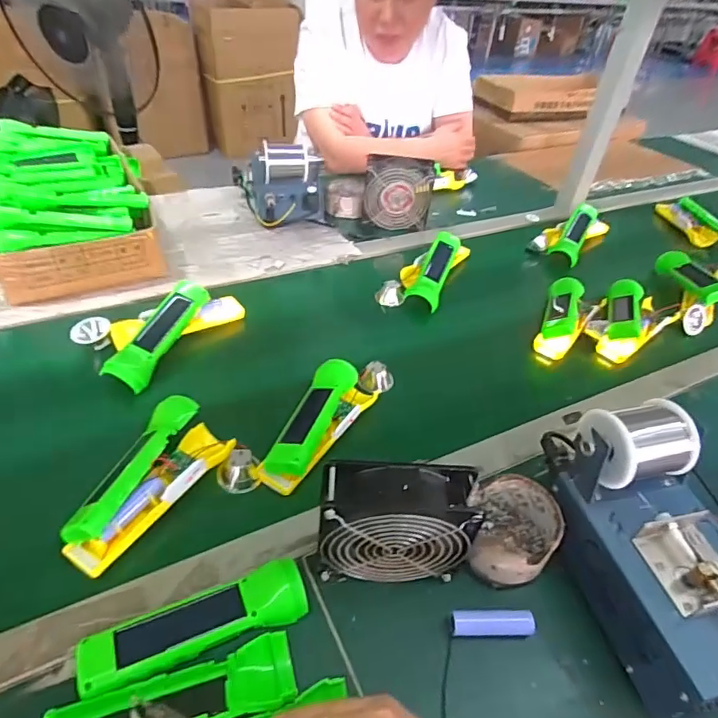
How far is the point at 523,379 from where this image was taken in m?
0.86

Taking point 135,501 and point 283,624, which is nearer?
point 283,624

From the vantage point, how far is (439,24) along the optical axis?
42.75 inches

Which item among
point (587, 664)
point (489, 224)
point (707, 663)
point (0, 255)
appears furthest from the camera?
point (489, 224)

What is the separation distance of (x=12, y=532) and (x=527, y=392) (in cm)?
78.1

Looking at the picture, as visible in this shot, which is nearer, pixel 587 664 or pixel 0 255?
pixel 587 664

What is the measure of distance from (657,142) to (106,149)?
5.485 ft

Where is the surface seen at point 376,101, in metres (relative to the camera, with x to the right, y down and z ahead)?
(0.041, -0.583, 1.120)

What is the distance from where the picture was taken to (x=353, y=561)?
1.310ft

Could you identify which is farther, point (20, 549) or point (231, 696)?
point (20, 549)

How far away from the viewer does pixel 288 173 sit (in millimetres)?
816

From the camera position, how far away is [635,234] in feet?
3.61

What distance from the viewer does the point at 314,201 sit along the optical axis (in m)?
0.87

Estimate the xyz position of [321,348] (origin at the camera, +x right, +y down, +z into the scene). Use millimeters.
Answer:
(-72, -21, 963)

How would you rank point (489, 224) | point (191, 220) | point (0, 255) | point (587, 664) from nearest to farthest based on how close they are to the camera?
point (587, 664), point (0, 255), point (191, 220), point (489, 224)

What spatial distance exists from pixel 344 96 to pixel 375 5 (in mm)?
179

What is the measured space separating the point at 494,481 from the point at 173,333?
411 mm

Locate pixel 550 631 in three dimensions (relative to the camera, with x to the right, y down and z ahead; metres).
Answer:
(0.159, 0.226, 0.410)

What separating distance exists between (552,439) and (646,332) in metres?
0.32

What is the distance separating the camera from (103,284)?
0.70 meters

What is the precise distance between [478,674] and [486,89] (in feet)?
5.05

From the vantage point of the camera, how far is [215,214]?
91.2 centimetres

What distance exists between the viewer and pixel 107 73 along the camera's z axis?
1.35 meters
